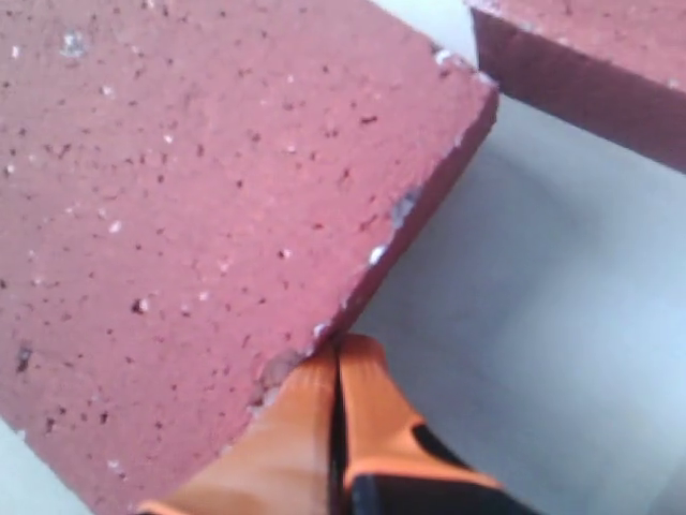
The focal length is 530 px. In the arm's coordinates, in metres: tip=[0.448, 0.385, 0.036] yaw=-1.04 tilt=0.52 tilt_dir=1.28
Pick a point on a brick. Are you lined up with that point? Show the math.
Brick: pixel (220, 163)
Going straight down, the gripper lands at: (391, 341)
Offset right in the image: about -0.020 m
Offset up in the image: about 0.047 m
Image right, in the arm's axes = (cos(yaw), sin(yaw)) = (cos(-1.04), sin(-1.04)) = (0.506, -0.862)
Image up, in the arm's axes = (-sin(yaw), cos(yaw)) = (0.862, 0.506)
Move = offset right * image right + offset up * image up = -0.020 * (0.506, -0.862) + 0.047 * (0.862, 0.506) = (0.030, 0.041) m
New position = tip + move = (0.448, 0.385) + (0.030, 0.041) = (0.478, 0.426) m
Length of the move = sqrt(0.030^2 + 0.041^2) = 0.051 m
Lined up (within 0.02 m)? 0.051 >= 0.02, so no
